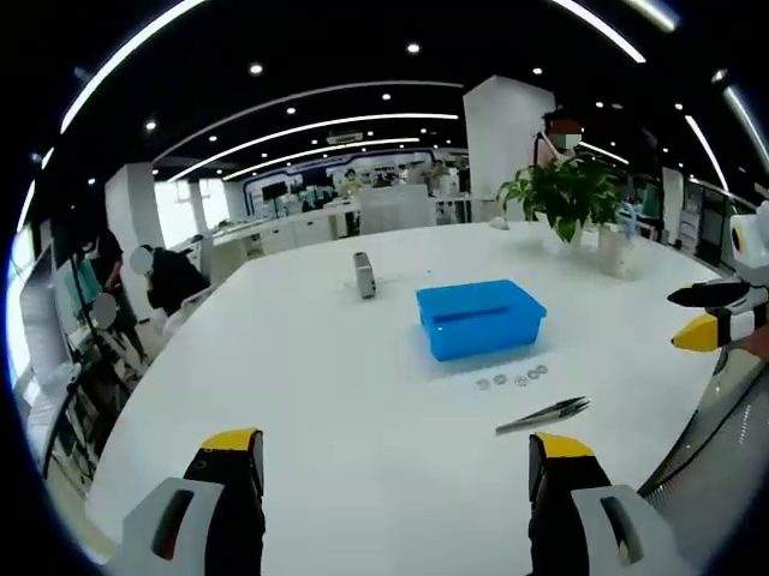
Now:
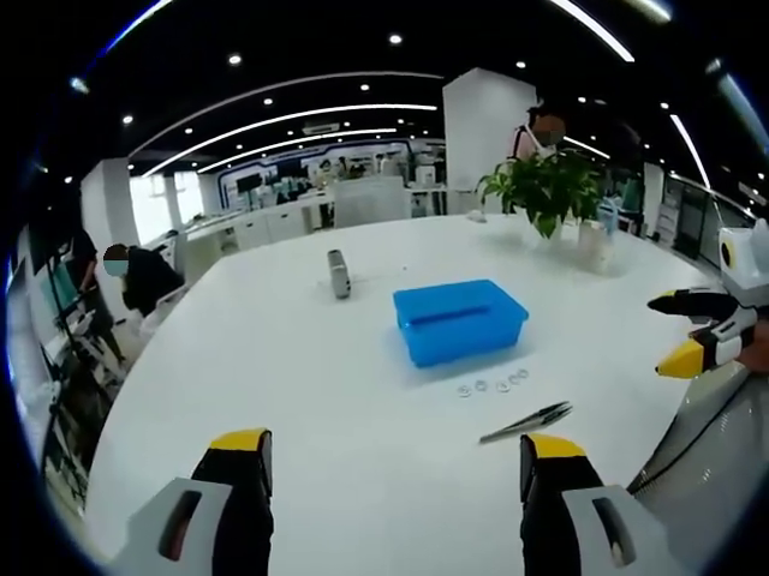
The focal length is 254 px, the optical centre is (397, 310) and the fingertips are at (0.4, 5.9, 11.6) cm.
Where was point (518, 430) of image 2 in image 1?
[534, 422]
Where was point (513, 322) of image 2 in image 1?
[532, 319]
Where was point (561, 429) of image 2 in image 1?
[576, 424]
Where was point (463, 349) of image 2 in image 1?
[482, 344]
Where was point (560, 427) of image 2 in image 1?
[575, 422]
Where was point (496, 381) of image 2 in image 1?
[515, 375]
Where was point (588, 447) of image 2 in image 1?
[596, 446]
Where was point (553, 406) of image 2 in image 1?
[570, 400]
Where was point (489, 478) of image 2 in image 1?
[503, 469]
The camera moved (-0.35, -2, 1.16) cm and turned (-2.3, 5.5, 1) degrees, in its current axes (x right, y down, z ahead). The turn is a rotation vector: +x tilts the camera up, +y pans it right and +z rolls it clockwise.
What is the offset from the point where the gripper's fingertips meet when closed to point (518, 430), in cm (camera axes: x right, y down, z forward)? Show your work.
Same point in image 1: (534, 422)
Lens distortion: noticeable, but triangulation still works here
Without the rotation = (534, 422) rotated by (2.3, -5.5, -1) degrees = (504, 403)
Parallax in y = 403 - 430 = -27 px
Pixels from centre = 403 - 310 = 93 px
Depth = (focal length * move down - pixels from centre * move ahead) / parallax = (254 * (-2) - 93 * 1.16) / (-27) = (-508 - 107.88) / (-27) = -615.88 / (-27) = 22.8 cm
Right of the camera ~ 12.8 cm
Down from the camera ~ 12.8 cm
From the fingertips = (right, down, depth) - fingertips = (12.8, 12.8, 22.8) - (0.4, 5.9, 11.6) = (12.4, 6.9, 11.2) cm
Between the fingers? no
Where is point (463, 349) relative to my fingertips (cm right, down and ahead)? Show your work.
Same point in image 1: (482, 344)
Lens distortion: small
Without the rotation = (482, 344) rotated by (2.3, -5.5, -1) degrees = (456, 332)
Parallax in y = 332 - 349 = -17 px
Pixels from centre = 332 - 310 = 22 px
Depth = (focal length * move down - pixels from centre * move ahead) / parallax = (254 * (-2) - 22 * 1.16) / (-17) = (-508 - 25.52) / (-17) = -533.52 / (-17) = 31.4 cm
Right of the camera ~ 8.3 cm
Down from the camera ~ 5.1 cm
From the fingertips = (right, down, depth) - fingertips = (8.3, 5.1, 31.4) - (0.4, 5.9, 11.6) = (7.9, -0.8, 19.8) cm
Between the fingers? no
